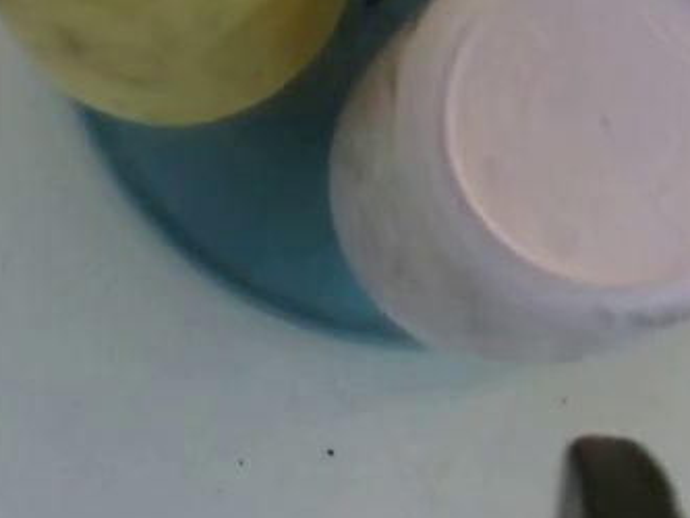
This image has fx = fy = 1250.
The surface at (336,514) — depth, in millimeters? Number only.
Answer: 317
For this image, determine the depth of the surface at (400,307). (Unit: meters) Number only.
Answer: 0.222
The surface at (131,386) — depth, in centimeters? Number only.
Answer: 31.8
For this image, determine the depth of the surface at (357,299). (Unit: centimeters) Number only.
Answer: 31.5
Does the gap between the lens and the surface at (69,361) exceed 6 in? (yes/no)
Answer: yes
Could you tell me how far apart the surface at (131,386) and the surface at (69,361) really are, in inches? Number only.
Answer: 0.7
